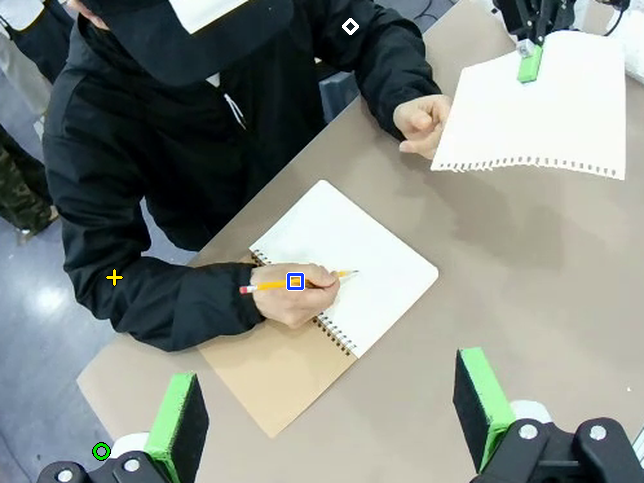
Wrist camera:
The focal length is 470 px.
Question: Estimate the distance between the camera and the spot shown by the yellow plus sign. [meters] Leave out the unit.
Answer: 0.581

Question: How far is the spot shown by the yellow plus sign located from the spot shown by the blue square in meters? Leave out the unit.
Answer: 0.253

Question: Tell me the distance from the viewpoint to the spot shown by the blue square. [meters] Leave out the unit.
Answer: 0.522

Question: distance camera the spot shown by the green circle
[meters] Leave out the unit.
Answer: 1.420

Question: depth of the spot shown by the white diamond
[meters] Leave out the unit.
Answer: 0.654

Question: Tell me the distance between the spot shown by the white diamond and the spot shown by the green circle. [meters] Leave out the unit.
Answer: 1.553

